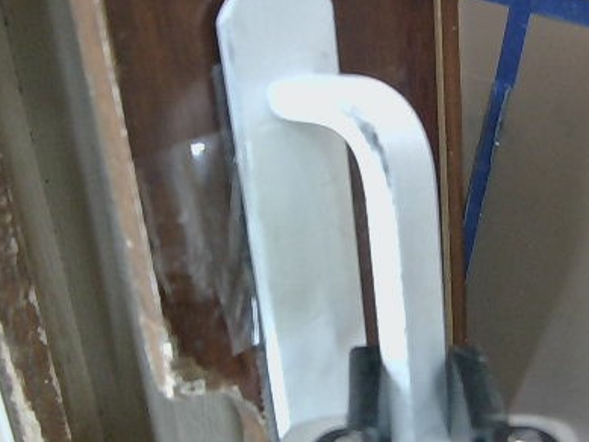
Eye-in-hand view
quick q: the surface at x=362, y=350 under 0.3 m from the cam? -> yes
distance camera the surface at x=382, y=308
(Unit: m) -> 0.146 m
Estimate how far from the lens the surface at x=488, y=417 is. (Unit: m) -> 0.119 m
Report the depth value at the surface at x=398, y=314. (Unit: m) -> 0.142 m
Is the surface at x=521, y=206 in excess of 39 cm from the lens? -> no
